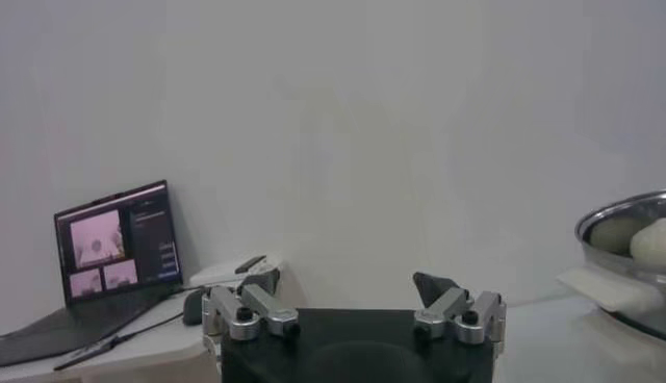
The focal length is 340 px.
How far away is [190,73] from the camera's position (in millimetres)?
797

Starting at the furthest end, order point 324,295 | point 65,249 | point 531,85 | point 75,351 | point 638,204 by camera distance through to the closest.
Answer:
point 65,249, point 324,295, point 531,85, point 75,351, point 638,204

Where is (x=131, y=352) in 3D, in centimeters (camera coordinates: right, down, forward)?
(-29.9, 23.5, 50.0)

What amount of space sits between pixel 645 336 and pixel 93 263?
107.0 cm

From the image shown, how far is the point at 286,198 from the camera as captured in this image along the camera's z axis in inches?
30.62

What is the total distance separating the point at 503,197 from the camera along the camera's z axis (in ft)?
2.235

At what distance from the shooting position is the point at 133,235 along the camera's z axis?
0.844m

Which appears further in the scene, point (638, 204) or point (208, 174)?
point (208, 174)

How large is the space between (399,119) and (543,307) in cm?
46.8

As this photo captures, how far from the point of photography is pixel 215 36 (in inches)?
30.48

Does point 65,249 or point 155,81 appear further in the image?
point 65,249

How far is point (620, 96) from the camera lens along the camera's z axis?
2.023 feet

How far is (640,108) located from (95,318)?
1.123 metres

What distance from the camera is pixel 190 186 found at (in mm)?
827

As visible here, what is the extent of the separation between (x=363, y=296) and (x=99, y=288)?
0.671 m

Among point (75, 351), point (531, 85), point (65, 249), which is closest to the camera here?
point (75, 351)

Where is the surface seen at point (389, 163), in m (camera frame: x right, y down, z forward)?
(0.116, -0.061, 0.721)

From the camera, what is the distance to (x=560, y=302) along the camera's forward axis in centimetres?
66.2

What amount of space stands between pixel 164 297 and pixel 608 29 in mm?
1010

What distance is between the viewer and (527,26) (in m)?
0.636

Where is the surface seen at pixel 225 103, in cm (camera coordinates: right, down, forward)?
(-25.2, -20.6, 78.7)

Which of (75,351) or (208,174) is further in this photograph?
(208,174)

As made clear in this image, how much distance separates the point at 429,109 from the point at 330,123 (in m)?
0.207
